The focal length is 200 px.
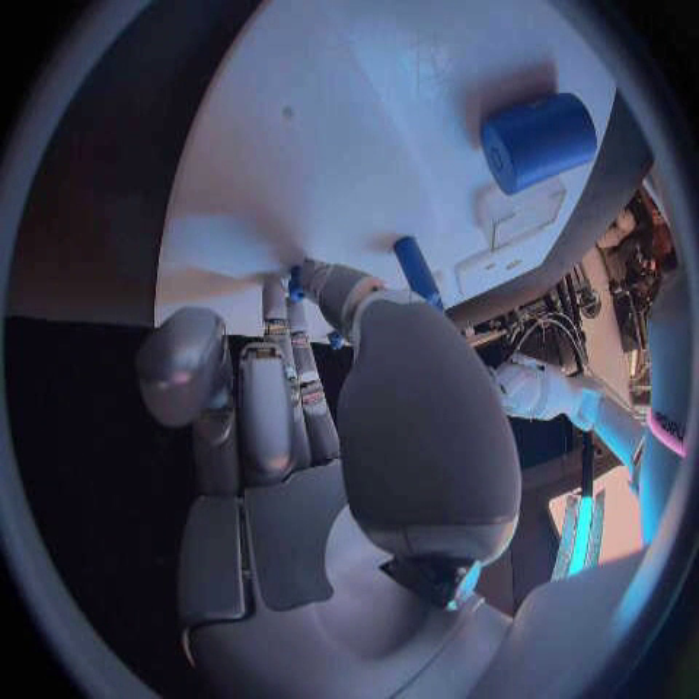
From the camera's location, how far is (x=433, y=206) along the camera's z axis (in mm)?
108

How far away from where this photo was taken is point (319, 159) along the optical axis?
0.071m

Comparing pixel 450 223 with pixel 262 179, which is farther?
pixel 450 223

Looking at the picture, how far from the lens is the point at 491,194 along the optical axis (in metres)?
0.100

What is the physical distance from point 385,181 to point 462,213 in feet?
0.240

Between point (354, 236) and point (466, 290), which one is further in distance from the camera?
point (466, 290)

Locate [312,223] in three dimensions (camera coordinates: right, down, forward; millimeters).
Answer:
(-19, -57, 102)

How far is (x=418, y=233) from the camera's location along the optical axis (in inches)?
5.14

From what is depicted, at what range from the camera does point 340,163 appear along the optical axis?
0.075m

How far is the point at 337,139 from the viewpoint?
65 mm

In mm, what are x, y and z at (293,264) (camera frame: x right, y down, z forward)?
(-36, -46, 128)

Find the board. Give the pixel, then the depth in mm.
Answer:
(379, 162), 78 mm

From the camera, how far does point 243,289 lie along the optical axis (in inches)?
5.28

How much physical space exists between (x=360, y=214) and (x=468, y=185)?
74mm

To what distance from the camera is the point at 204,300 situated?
128 millimetres

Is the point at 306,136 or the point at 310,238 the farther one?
the point at 310,238

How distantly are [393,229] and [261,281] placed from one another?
9.9 centimetres
